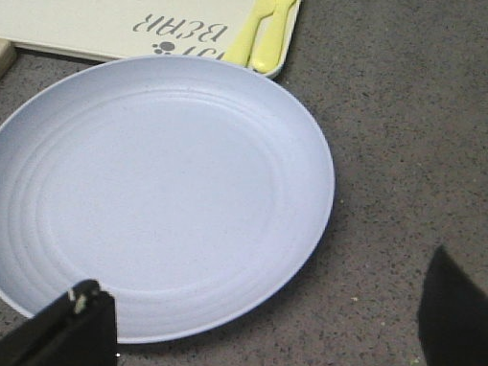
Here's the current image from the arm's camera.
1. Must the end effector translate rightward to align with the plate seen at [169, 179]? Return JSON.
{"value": false}
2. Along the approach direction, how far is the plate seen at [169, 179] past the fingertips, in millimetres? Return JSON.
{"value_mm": 214}
